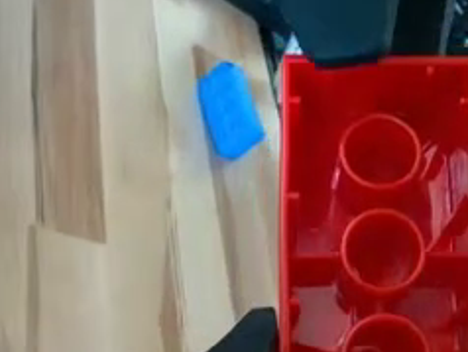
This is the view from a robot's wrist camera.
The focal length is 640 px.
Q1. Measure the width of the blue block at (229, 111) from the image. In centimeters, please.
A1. It's about 3.7 centimeters across.

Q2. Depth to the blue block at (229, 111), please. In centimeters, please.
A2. Roughly 47.2 centimeters from the viewpoint.

